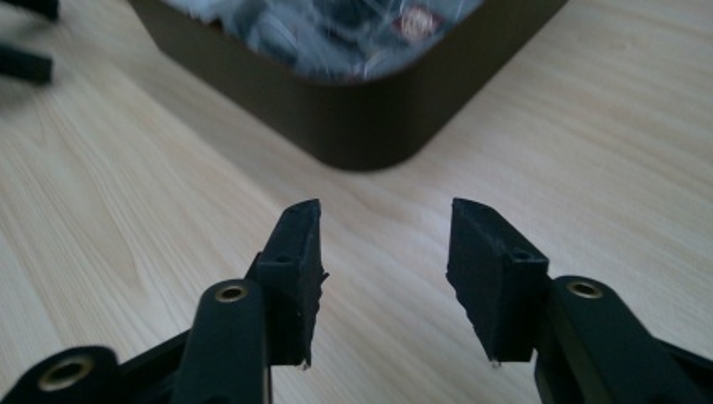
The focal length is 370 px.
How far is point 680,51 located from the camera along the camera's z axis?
223 mm

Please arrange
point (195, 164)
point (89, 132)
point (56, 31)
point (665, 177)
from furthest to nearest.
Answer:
1. point (56, 31)
2. point (89, 132)
3. point (195, 164)
4. point (665, 177)

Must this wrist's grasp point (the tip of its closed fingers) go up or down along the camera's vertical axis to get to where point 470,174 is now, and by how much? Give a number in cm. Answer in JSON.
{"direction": "up", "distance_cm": 2.1}

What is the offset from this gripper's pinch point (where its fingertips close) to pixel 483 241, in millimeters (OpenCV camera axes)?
(19, 2, -32)

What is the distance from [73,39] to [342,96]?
297 mm

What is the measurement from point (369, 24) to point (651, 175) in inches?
6.34

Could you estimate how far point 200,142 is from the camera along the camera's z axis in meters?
0.227

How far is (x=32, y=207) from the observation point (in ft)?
0.703

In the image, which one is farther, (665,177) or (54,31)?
(54,31)

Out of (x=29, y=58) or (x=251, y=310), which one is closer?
(x=251, y=310)

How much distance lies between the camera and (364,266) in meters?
0.172

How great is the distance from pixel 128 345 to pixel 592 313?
0.597 feet

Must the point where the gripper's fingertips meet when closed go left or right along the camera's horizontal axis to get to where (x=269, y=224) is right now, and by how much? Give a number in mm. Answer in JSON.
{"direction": "left", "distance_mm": 53}

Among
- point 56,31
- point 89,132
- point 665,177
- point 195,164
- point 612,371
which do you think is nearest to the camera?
point 612,371

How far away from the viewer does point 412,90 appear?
0.528ft

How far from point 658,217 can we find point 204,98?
0.880 feet

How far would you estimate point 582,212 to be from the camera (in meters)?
0.174

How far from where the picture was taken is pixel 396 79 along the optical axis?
15.1 centimetres

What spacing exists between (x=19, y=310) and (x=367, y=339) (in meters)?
0.173

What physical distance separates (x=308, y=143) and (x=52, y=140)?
0.184 m

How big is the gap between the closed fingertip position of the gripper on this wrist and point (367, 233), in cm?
6.9

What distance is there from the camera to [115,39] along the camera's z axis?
0.987ft

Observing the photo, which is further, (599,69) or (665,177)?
(599,69)

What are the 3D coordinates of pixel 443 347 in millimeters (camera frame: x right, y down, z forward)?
(36, 60, 150)

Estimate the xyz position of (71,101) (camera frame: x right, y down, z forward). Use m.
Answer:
(-0.207, -0.073, 0.264)

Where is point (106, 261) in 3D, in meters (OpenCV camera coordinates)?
(-0.130, 0.031, 0.189)

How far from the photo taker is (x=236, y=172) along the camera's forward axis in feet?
0.691
